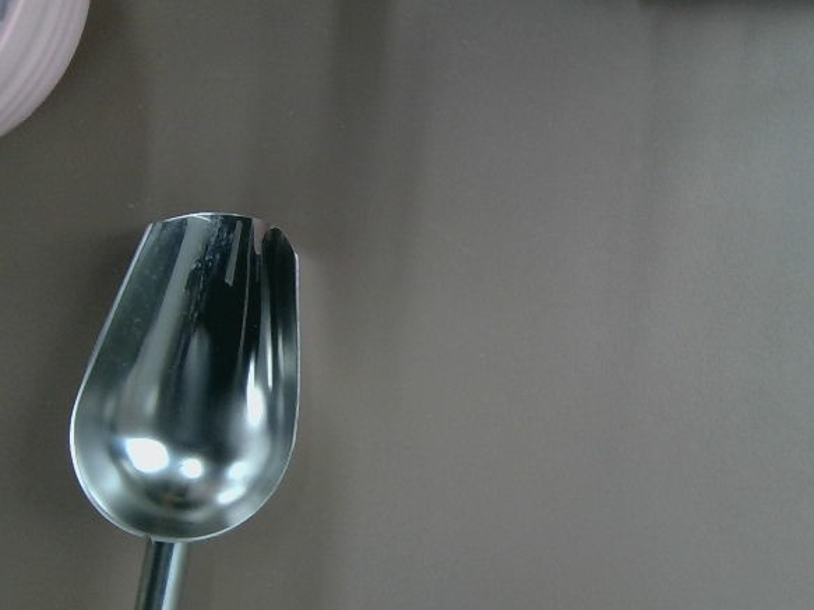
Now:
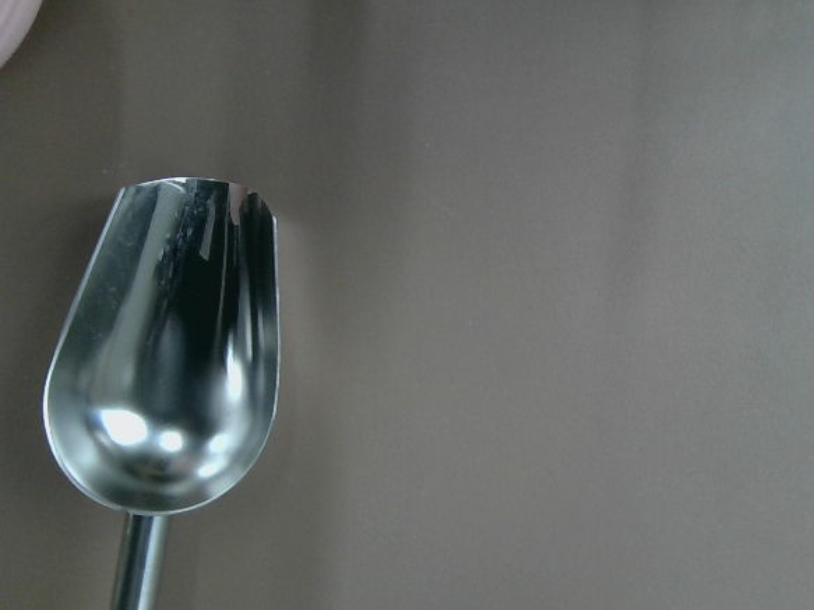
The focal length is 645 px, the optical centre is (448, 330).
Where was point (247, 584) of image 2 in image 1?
[261, 607]
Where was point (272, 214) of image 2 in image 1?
[294, 249]
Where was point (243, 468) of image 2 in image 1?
[262, 496]
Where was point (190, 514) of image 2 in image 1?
[210, 540]
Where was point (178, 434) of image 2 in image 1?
[198, 461]
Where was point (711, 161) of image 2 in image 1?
[716, 201]
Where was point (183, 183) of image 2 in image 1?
[207, 218]
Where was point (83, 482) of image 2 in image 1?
[107, 509]
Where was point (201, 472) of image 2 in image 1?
[221, 498]
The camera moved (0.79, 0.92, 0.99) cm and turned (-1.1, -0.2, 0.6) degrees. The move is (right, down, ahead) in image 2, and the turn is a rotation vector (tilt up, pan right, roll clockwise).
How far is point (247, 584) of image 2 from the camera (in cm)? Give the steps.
In image 1: (261, 607)
Lens distortion: small
Corrected for the turn = (261, 607) rotated by (1.1, 0.2, -0.6) degrees = (268, 594)
Parallax in x = 268 - 247 = 21 px
Pixels from centre = 268 - 448 = -180 px
Depth = (focal length * move right - pixels from centre * move ahead) / parallax = (645 * 0.79 - (-180) * 0.99) / 21 = (509.55 - (-178.2)) / 21 = 687.75 / 21 = 32.8 cm
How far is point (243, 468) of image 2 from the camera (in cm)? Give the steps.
In image 1: (262, 496)
Lens distortion: small
Corrected for the turn = (262, 496) rotated by (1.1, 0.2, -0.6) degrees = (267, 485)
Parallax in x = 267 - 243 = 24 px
Pixels from centre = 267 - 448 = -181 px
Depth = (focal length * move right - pixels from centre * move ahead) / parallax = (645 * 0.79 - (-181) * 0.99) / 24 = (509.55 - (-179.19)) / 24 = 688.74 / 24 = 28.7 cm
